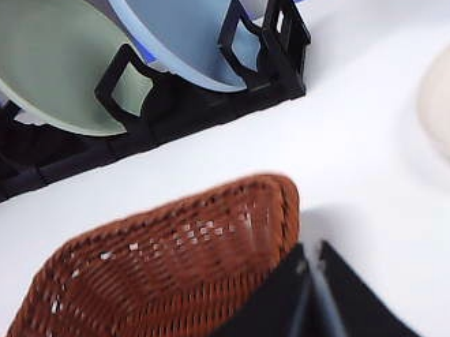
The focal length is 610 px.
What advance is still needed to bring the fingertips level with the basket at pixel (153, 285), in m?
I'd say 0.257 meters.

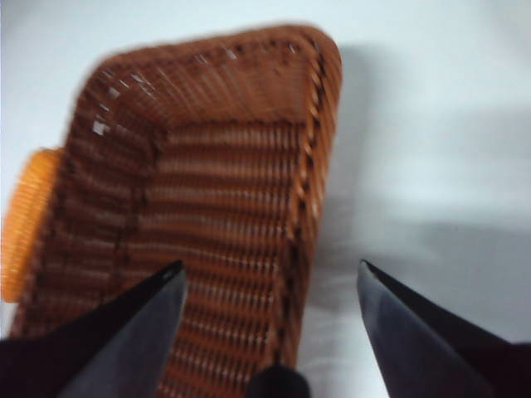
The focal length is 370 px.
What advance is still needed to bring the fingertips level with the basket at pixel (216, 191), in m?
I'd say 0.129 meters.

